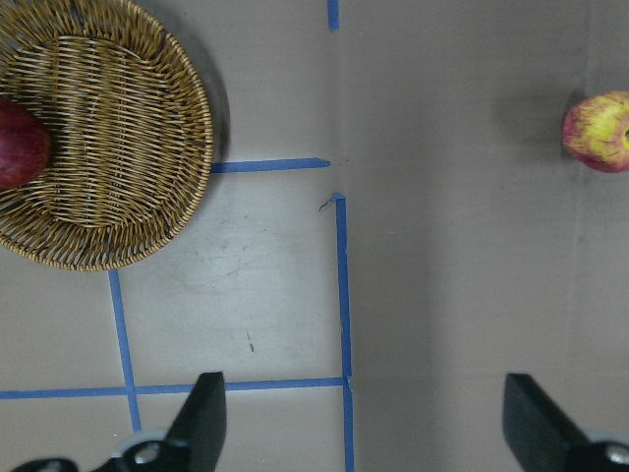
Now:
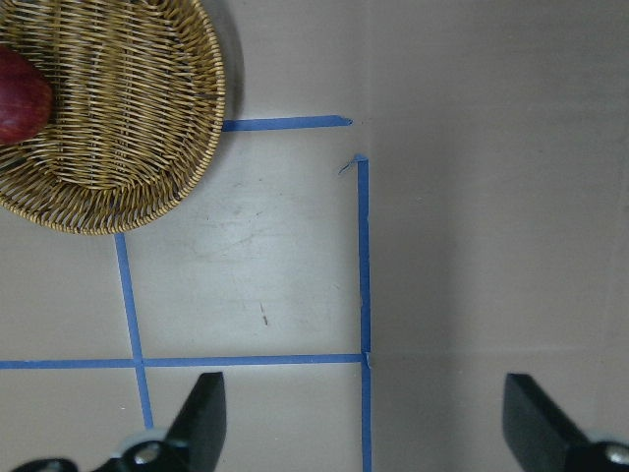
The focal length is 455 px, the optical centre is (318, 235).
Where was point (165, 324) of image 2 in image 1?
[156, 354]
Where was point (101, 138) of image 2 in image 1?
[96, 180]
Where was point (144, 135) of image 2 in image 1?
[137, 177]
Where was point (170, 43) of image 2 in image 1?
[161, 94]
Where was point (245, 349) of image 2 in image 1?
[232, 375]
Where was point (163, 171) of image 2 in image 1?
[155, 210]
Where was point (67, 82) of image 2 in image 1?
[64, 129]
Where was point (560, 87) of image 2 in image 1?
[517, 131]
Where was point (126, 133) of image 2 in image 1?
[120, 175]
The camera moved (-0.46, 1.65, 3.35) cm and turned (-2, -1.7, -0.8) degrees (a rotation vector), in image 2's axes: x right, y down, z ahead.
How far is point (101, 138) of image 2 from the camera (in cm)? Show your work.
In image 1: (96, 180)
Lens distortion: small
Corrected for the turn = (96, 180) rotated by (2, 1.7, 0.8) degrees = (112, 162)
Shift in y = 162 - 138 = 24 px
Pixels from centre = 162 - 235 = -73 px
Depth = (focal length · move down - pixels from centre · move ahead) / shift = (455 · 1.65 - (-73) · 3.35) / 24 = (750.75 - (-244.55)) / 24 = 995.3 / 24 = 41.5 cm
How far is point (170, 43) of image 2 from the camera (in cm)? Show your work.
In image 1: (161, 94)
Lens distortion: small
Corrected for the turn = (161, 94) rotated by (2, 1.7, 0.8) degrees = (176, 76)
Shift in y = 76 - 43 = 33 px
Pixels from centre = 76 - 235 = -159 px
Depth = (focal length · move down - pixels from centre · move ahead) / shift = (455 · 1.65 - (-159) · 3.35) / 33 = (750.75 - (-532.65)) / 33 = 1283.4 / 33 = 38.9 cm
